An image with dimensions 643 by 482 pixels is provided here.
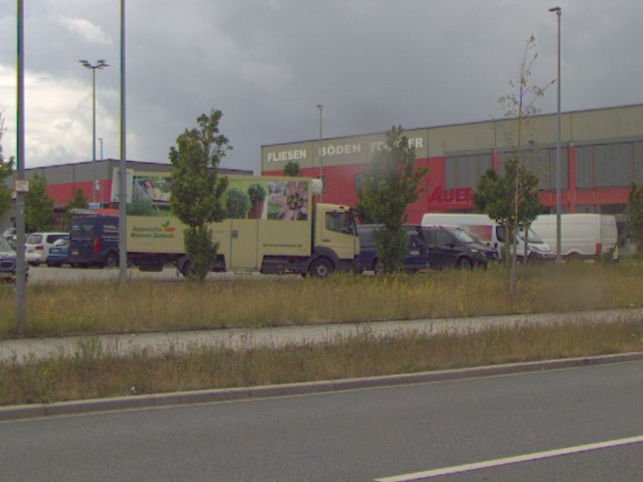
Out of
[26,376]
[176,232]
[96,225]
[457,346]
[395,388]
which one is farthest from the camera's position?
[96,225]

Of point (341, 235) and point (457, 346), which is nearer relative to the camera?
point (457, 346)

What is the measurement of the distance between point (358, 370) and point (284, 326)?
16.5ft

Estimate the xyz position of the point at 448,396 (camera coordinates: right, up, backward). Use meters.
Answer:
(1.27, -1.52, -9.03)

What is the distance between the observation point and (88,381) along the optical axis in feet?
31.1

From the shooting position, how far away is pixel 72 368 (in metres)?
10.5

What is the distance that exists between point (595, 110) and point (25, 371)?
6535 cm

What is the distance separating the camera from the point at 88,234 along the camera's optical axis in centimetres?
3805

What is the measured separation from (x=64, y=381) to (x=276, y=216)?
19.9 m

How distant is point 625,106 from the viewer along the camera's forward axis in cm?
6818

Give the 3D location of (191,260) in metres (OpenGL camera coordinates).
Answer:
(-3.69, -0.53, -24.81)

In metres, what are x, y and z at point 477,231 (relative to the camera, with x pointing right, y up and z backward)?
(6.77, 0.41, -38.89)

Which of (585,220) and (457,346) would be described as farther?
(585,220)

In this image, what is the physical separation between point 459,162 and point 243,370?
6886 cm

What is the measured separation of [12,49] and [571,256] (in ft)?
96.2

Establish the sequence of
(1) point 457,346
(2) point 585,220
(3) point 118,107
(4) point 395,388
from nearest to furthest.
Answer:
(4) point 395,388
(1) point 457,346
(3) point 118,107
(2) point 585,220

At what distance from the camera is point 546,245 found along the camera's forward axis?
3822cm

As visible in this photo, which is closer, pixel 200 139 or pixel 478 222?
pixel 200 139

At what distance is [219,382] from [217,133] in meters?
16.1

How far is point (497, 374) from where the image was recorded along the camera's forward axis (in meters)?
10.8

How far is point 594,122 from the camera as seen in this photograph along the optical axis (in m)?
69.6

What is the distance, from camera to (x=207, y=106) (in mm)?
24290

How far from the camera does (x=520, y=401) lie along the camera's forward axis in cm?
873
